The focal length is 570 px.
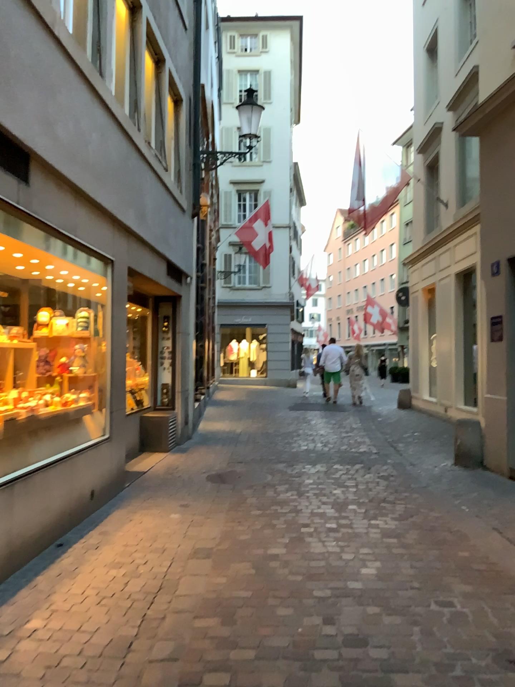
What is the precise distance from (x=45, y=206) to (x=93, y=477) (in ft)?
7.82

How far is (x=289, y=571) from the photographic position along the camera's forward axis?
350 centimetres

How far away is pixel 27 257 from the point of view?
4367mm

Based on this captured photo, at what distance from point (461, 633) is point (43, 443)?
2873 millimetres

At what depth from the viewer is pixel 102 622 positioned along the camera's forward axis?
2855mm

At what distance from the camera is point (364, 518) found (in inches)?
182

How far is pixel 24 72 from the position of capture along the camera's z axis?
3.42 metres

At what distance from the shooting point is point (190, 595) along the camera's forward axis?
317cm

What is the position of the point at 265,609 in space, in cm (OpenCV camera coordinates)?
(5, 142, 300)

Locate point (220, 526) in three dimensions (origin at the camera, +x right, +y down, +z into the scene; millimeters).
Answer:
(-281, 1461, 4422)

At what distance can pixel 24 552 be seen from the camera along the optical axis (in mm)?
3596

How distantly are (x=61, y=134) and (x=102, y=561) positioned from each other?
2859 millimetres

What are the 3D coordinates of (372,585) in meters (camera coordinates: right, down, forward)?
(0.67, 1.43, 3.30)

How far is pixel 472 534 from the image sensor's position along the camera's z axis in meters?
4.28

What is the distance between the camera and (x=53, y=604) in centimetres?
302

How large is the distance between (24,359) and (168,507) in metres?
1.73
